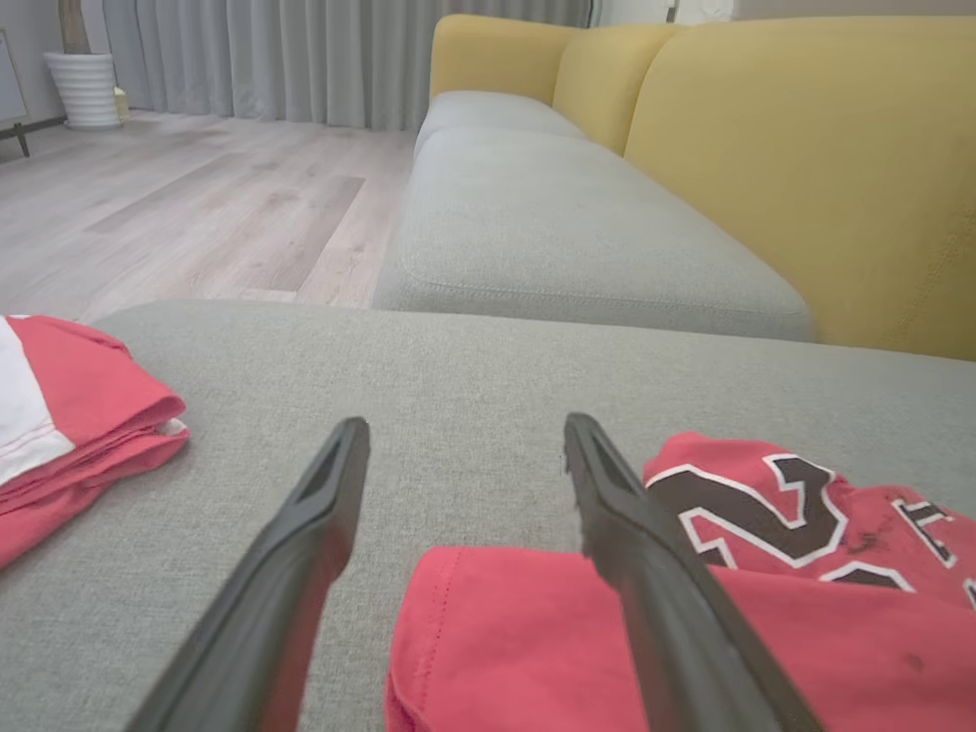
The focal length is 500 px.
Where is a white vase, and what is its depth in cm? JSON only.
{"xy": [81, 69], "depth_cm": 251.0}
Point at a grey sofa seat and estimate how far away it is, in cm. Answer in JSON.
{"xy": [41, 657], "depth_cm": 17.4}
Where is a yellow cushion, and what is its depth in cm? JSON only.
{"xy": [886, 143], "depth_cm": 58.4}
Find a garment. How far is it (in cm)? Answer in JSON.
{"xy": [931, 621], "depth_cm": 14.0}
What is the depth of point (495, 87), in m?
2.513
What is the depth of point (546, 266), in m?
0.600
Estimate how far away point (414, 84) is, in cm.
329.9
